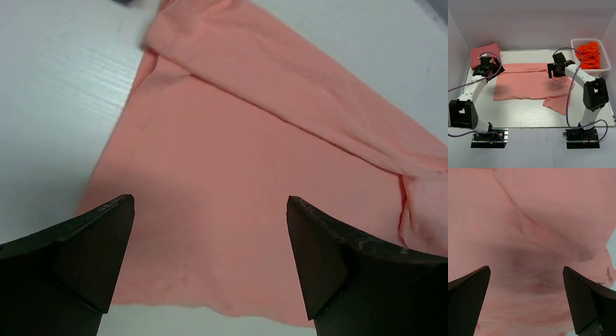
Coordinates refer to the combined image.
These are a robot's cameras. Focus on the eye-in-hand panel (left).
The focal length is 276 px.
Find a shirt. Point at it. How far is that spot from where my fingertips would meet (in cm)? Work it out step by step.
Where the fingertips would meet: pixel (208, 201), depth ≈ 14.9 cm
Shirt: pixel (266, 175), depth ≈ 33.3 cm
Ahead = object depth - fingertip depth = 33.3 - 14.9 = 18.4 cm
Right of the fingertips ≈ 6.3 cm
Down from the fingertips ≈ -1.1 cm
Total distance = sqrt(ahead^2 + right^2 + down^2) = sqrt(18.4^2 + 6.3^2 + (-1.1)^2) = 19.5 cm
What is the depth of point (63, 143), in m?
0.244
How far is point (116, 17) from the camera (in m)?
0.246
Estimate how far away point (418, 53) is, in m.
0.416
